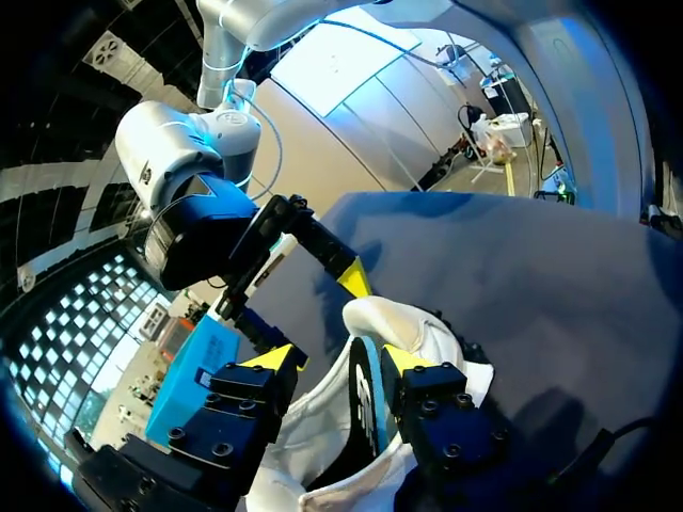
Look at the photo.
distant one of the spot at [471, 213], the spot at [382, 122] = The spot at [382, 122]
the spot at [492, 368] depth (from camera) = 0.13 m
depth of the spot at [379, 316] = 0.11 m
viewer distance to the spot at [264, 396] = 0.07 m
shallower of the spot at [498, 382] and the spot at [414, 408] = The spot at [414, 408]
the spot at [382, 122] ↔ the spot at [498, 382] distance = 2.27 m
